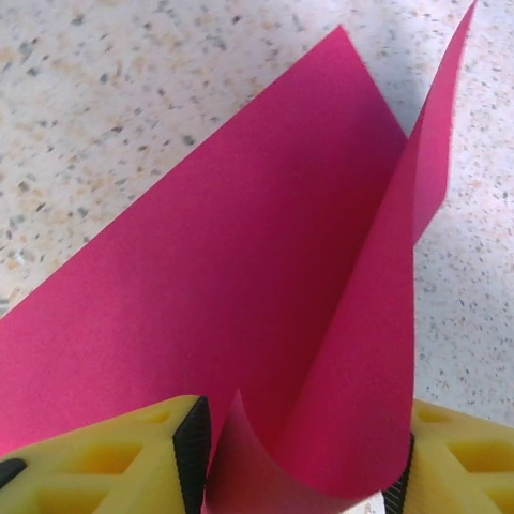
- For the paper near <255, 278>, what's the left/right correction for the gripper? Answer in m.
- 0.013 meters left.
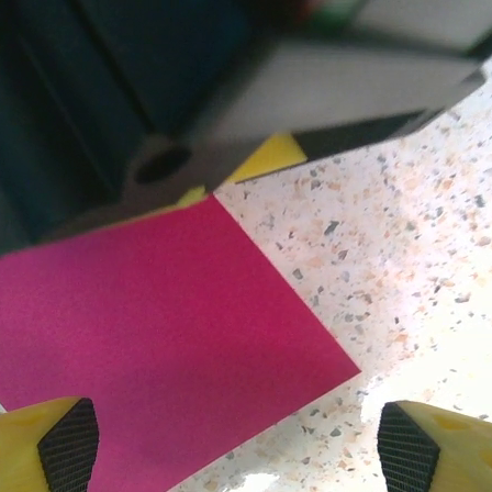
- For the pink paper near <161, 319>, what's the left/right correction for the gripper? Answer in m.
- 0.023 meters left.
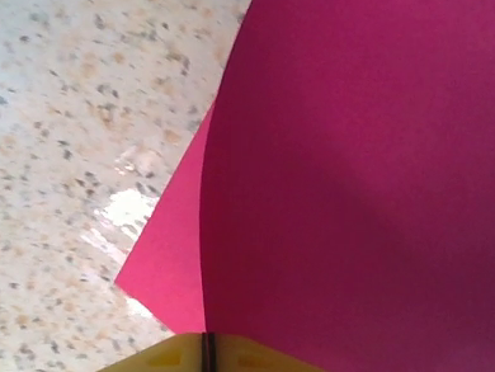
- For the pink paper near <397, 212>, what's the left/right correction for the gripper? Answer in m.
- 0.041 meters right.
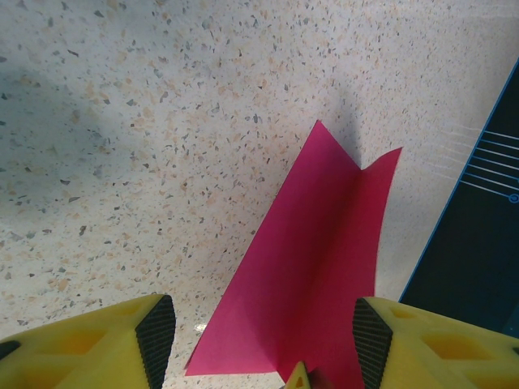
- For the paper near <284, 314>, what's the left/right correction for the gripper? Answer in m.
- 0.017 meters right.
